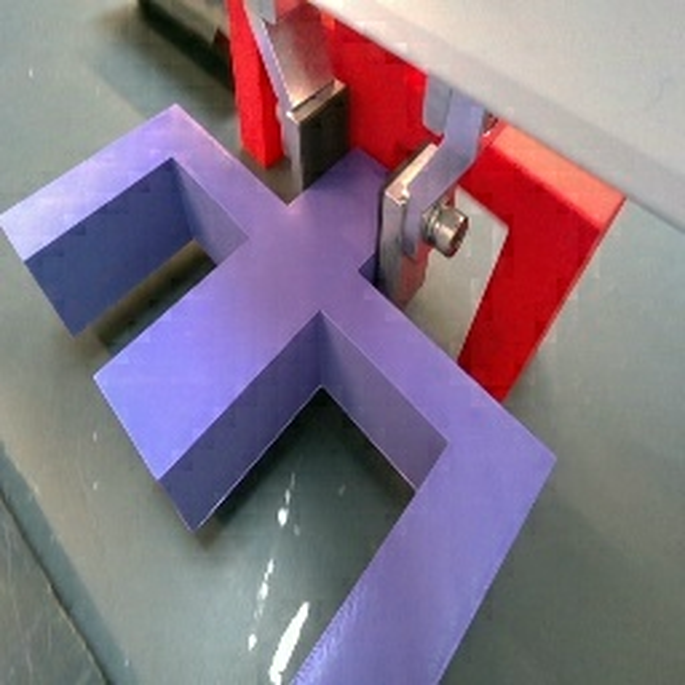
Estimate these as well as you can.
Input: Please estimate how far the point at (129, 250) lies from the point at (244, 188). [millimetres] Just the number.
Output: 51
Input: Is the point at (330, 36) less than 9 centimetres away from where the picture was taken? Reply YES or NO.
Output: NO.
